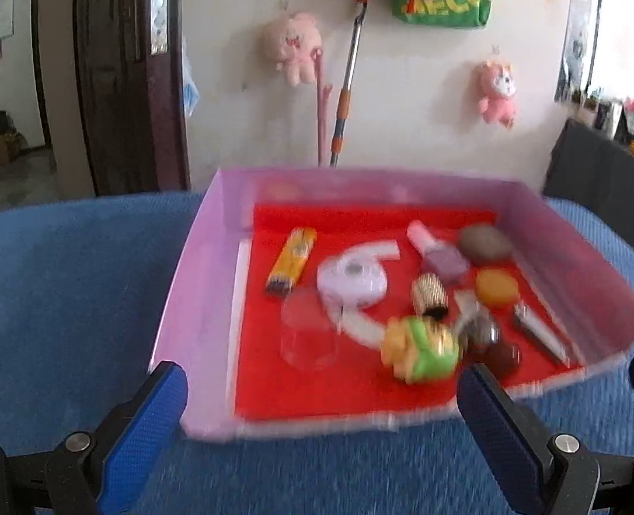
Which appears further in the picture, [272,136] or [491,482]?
[272,136]

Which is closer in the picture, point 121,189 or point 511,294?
point 511,294

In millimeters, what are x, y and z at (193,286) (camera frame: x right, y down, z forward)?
(-73, 17, 205)

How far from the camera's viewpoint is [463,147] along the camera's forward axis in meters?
1.237

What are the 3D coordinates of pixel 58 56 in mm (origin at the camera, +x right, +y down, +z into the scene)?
(-913, -717, 879)

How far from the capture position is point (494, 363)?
0.201m

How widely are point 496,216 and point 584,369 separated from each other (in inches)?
7.35

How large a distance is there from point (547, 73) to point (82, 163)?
1.821 m

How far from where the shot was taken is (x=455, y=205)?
33.7 cm

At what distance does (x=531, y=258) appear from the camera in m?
0.312

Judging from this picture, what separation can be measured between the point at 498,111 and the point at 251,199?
112.5 centimetres

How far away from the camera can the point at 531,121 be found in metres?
1.179

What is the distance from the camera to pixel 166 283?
27.2cm

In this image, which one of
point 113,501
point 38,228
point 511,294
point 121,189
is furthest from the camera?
point 121,189

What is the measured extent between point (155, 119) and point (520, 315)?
23.38 inches

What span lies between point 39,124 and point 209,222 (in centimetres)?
394.9

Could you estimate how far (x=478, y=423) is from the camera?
0.089 meters

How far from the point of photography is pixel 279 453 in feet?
0.543

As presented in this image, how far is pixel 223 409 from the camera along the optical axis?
0.604 feet

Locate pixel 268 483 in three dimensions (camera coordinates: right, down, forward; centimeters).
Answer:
(-2.4, 11.1, 15.1)

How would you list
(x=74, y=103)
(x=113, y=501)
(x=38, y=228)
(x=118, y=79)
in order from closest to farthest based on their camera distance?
(x=113, y=501), (x=38, y=228), (x=118, y=79), (x=74, y=103)

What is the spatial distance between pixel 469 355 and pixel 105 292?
279mm
